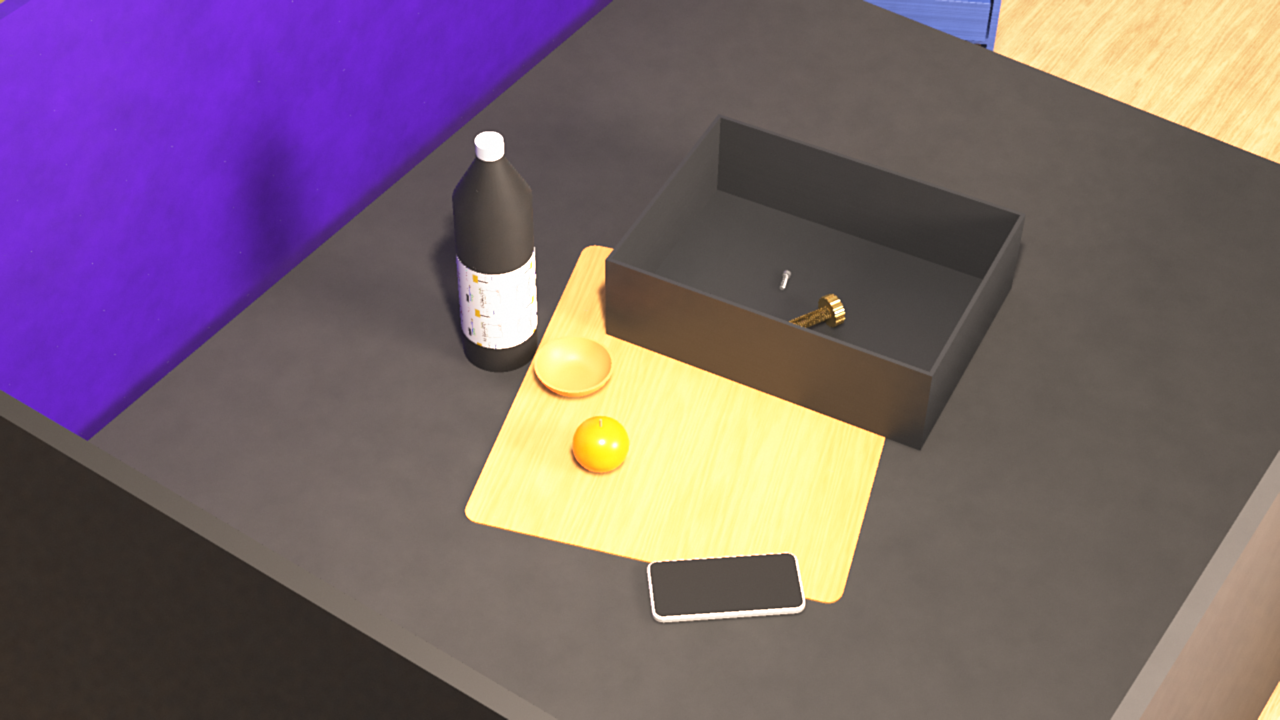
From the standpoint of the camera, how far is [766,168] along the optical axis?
252.7 centimetres

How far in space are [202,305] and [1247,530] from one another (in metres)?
1.223

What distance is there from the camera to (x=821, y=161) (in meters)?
2.476

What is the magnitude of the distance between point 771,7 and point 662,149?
35.3 cm

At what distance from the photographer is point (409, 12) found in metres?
2.515

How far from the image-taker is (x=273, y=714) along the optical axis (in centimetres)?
167.4

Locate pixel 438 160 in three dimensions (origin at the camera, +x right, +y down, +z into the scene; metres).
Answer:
(-0.261, -0.259, 2.634)

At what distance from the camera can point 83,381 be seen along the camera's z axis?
2.277 m

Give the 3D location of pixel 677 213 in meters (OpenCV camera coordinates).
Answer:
(0.046, -0.179, 2.483)

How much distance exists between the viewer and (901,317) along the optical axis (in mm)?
2430

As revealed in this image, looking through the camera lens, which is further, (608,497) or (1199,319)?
(1199,319)

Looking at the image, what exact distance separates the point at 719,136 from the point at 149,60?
0.727m

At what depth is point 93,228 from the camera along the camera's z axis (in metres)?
2.182

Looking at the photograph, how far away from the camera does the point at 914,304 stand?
8.024 feet

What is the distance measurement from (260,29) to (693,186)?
56.2 centimetres

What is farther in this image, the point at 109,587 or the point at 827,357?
the point at 827,357

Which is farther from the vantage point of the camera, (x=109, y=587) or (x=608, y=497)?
(x=608, y=497)
